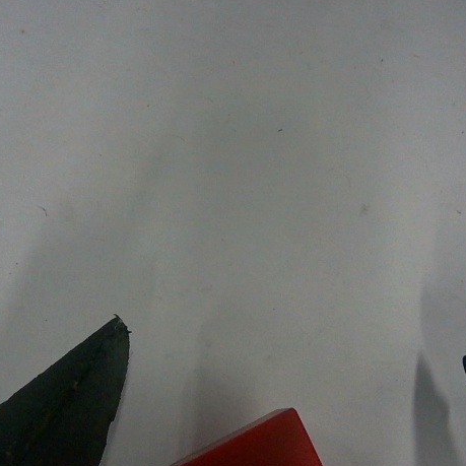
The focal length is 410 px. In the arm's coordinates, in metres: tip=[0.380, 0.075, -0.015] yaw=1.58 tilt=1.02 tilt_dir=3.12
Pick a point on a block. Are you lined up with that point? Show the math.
Block: at (259, 450)
Spot straight below the gripper: (287, 356)
Gap right in the image ≈ -0.009 m
Gap up in the image ≈ -0.026 m
Image right, in the arm's axes = (cos(yaw), sin(yaw)) = (cos(1.58), sin(1.58)) = (-0.009, 1.000)
Image up, in the arm's axes = (-sin(yaw), cos(yaw)) = (-1.000, -0.009)
Move = gap right × image right + gap up × image up = -0.009 × (-0.009, 1.000) + (-0.026) × (-1.000, -0.009) = (0.026, -0.009) m
New position = tip + move = (0.380, 0.075) + (0.026, -0.009) = (0.406, 0.066) m
Length of the move = √(0.026² + (-0.009)²) = 0.028 m
Lined up (within 0.02 m)? 0.028 ≥ 0.02, so no
